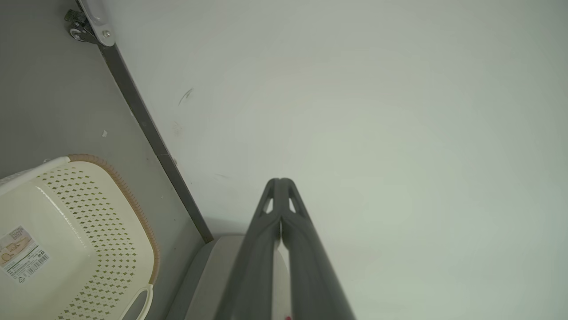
basket (x, y): (x=66, y=236)
the spot at pixel (x=350, y=104) camera depth (centimeters): 46.1
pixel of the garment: not visible
